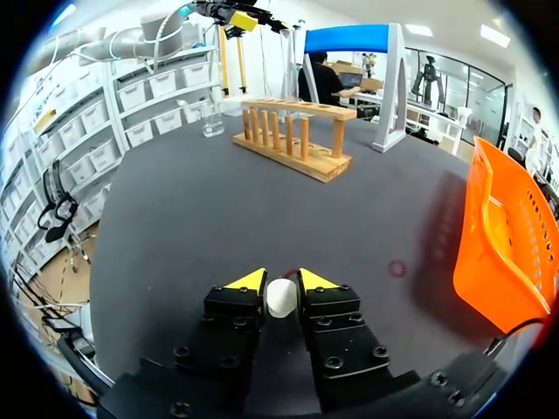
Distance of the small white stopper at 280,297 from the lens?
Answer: Its depth is about 88 millimeters.
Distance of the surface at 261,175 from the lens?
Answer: Its depth is about 255 millimeters.
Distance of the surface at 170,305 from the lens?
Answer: Its depth is about 112 millimeters.
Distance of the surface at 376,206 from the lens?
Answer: Its depth is about 187 millimeters.
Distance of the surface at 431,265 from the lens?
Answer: Its depth is about 119 millimeters.
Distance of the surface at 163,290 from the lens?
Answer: Its depth is about 122 millimeters.
